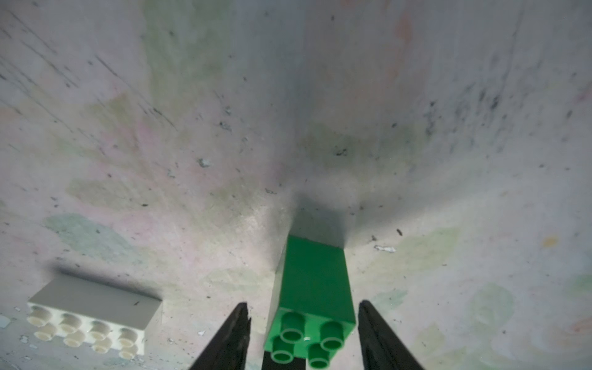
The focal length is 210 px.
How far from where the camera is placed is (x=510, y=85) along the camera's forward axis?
0.074m

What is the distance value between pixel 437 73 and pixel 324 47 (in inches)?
1.59

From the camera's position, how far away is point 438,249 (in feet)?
0.362

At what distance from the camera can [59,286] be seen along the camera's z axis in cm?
12.8

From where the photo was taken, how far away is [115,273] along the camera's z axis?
0.432 feet

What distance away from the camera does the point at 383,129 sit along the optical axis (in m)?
0.083

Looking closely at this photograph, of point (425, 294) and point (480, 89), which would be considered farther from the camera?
point (425, 294)

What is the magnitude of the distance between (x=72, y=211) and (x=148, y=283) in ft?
0.187

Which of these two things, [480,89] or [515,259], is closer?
[480,89]

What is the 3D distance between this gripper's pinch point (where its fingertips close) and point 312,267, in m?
0.019

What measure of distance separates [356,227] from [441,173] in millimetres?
44

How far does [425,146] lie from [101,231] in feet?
0.556

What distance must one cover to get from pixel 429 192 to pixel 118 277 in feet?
0.615

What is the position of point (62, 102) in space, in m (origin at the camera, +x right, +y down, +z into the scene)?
(-0.095, -0.033, 0.084)

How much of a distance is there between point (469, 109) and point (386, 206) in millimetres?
47

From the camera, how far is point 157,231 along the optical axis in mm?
114

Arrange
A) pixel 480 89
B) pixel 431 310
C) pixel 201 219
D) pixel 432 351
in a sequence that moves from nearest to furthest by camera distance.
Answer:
pixel 480 89 < pixel 201 219 < pixel 431 310 < pixel 432 351

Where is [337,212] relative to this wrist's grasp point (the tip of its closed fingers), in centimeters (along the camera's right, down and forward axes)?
(1.8, -4.1, 0.7)

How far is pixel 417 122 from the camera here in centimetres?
8.1

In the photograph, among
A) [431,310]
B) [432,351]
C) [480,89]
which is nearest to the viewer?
[480,89]

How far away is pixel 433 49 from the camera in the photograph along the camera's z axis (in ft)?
0.229

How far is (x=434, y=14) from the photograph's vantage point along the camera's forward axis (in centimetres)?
6.6

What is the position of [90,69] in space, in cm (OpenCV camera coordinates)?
(-7.8, -4.2, 7.8)

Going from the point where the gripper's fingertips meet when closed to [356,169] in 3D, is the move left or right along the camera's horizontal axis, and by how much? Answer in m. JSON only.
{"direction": "right", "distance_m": 0.025}

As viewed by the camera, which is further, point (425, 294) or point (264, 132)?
point (425, 294)

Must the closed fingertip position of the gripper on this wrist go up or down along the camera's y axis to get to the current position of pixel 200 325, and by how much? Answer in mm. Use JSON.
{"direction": "down", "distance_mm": 44}

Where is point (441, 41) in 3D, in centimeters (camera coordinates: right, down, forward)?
(4.7, -4.6, 6.9)
